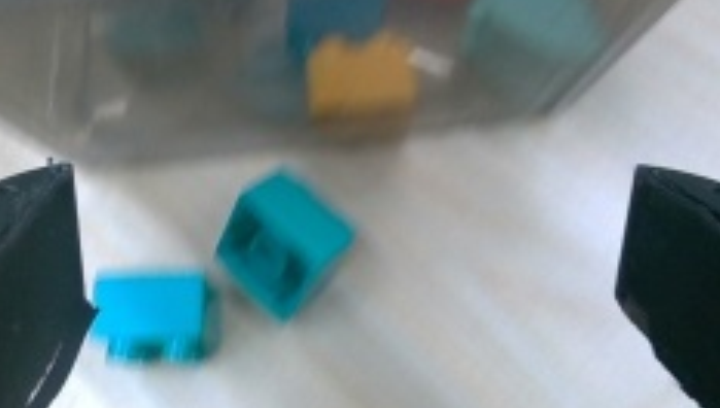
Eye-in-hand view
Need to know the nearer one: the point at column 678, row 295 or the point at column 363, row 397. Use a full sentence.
From the camera's viewpoint, the closer of the point at column 678, row 295 and the point at column 363, row 397 is the point at column 678, row 295.

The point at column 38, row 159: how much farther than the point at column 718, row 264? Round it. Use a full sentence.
From the viewpoint, the point at column 38, row 159 is farther than the point at column 718, row 264 by approximately 0.15 m.

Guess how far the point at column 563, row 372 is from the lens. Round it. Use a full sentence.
Looking through the camera, the point at column 563, row 372 is about 0.21 m away.

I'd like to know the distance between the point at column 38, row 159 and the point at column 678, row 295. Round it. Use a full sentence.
The distance of the point at column 38, row 159 from the point at column 678, row 295 is about 0.21 m.

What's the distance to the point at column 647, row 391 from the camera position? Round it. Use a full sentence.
From the lens, the point at column 647, row 391 is about 0.21 m away.

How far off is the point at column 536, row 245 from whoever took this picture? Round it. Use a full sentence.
In this image, the depth of the point at column 536, row 245 is roughly 0.23 m.

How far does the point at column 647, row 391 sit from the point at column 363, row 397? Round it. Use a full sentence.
The real-world distance between the point at column 363, row 397 and the point at column 647, row 391 is approximately 0.08 m.

